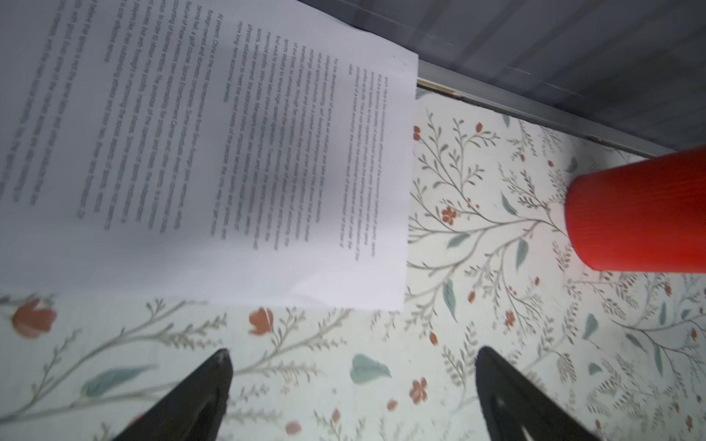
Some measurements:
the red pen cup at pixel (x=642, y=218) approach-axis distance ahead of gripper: 5.1 inches
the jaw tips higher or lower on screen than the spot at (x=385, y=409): higher
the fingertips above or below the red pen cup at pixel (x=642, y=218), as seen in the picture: below
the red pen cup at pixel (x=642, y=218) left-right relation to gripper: right
